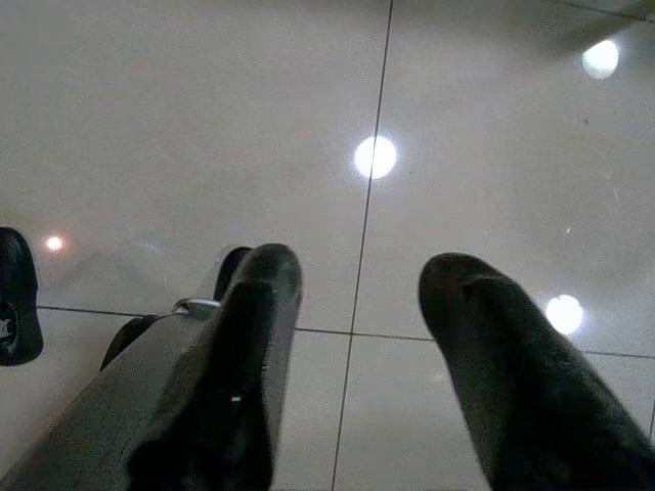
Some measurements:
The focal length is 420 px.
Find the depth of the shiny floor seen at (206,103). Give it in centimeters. 59.7
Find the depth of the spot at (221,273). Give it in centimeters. 61.0
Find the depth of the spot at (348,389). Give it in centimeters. 66.2
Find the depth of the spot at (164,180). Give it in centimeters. 59.4
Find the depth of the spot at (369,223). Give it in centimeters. 64.6
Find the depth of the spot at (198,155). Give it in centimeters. 59.9
